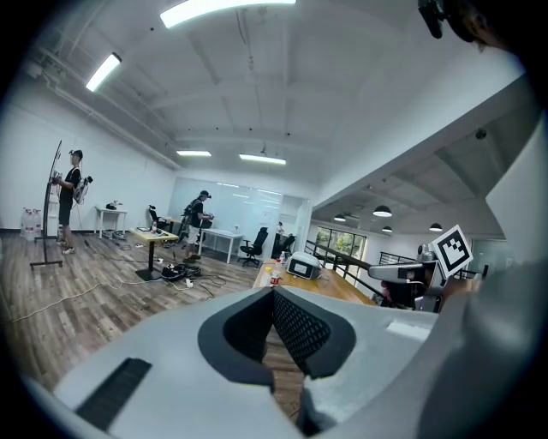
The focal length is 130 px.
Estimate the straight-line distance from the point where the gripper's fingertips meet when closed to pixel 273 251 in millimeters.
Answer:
4539

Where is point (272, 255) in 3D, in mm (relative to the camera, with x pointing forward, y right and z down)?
(4438, -78, 1195)

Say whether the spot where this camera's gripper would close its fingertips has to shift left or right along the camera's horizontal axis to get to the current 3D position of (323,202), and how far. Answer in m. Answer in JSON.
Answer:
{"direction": "right", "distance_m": 1.348}

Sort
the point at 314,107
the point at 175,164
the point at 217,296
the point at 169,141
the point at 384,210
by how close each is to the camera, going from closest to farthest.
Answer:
the point at 217,296 → the point at 314,107 → the point at 384,210 → the point at 169,141 → the point at 175,164

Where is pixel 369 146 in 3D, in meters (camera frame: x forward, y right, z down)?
(1.512, 1.395, -1.104)

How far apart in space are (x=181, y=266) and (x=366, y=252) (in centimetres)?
797.4

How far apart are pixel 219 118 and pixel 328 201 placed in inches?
149.46

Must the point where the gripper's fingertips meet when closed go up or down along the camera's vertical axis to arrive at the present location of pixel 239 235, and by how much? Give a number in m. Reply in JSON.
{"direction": "down", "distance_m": 0.400}

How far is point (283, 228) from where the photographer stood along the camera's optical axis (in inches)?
189.24

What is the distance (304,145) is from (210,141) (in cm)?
317.7

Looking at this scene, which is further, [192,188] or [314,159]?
[192,188]

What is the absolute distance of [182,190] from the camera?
178.15 inches

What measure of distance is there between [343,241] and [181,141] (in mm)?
8549

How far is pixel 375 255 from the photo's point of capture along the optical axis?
20.052ft

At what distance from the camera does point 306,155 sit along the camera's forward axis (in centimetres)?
385.9

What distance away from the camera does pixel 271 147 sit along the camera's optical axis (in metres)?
3.728

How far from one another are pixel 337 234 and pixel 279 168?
4.495 metres

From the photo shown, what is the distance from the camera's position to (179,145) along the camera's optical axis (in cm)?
394.5

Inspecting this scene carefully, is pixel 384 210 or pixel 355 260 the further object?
pixel 384 210

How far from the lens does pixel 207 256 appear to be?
3.415 meters

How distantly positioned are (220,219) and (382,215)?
17.040 ft

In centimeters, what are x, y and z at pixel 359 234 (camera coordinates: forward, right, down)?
(628.7, 455.0, 73.7)

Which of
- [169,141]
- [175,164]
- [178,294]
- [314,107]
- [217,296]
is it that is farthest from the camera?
[175,164]

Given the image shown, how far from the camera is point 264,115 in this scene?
269.0 centimetres

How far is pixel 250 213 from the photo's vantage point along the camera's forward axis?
438.5cm

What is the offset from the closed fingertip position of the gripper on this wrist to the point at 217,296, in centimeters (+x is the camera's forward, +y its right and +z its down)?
(165.2, -91.0, 112.2)

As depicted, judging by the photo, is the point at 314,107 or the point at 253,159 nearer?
the point at 314,107
